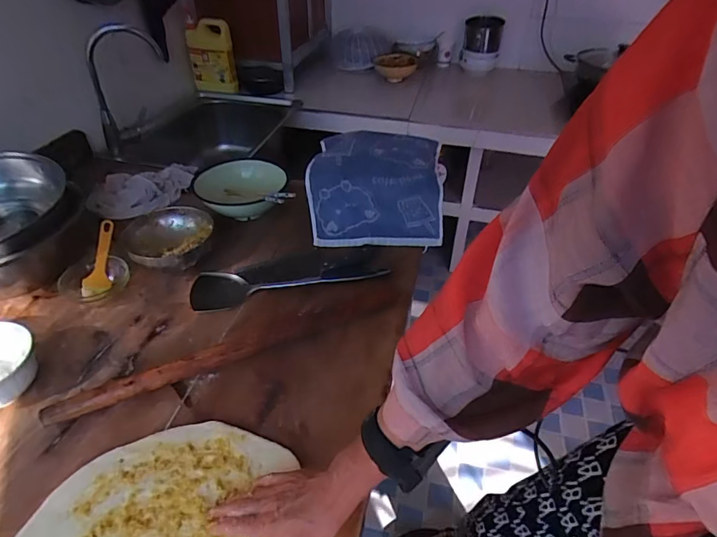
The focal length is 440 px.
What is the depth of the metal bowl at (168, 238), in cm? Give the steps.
Endpoints: (122, 235), (211, 235)
Physical span ≈ 15.7 cm
Span in the image = 211 − 122 = 89 px
Distance = focal length × physical span ÷ span in the image = 440 × 15.7 ÷ 89 = 77.6 cm
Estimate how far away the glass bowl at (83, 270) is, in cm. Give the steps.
Endpoints: (58, 291), (128, 264)
Physical span ≈ 12.4 cm
Span in the image = √((128 − 58)² + (291 − 264)²) = 75 px
Distance = focal length × physical span ÷ span in the image = 440 × 12.4 ÷ 75 = 72.7 cm
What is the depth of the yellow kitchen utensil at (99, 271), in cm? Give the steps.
Endpoints: (111, 220), (85, 298)
Physical span ≈ 13.8 cm
Span in the image = √((111 − 85)² + (298 − 220)²) = 82 px
Distance = focal length × physical span ÷ span in the image = 440 × 13.8 ÷ 82 = 74.0 cm
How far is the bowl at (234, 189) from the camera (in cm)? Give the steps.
Endpoints: (191, 182), (287, 182)
Physical span ≈ 19.2 cm
Span in the image = 287 − 191 = 96 px
Distance = focal length × physical span ÷ span in the image = 440 × 19.2 ÷ 96 = 88.0 cm
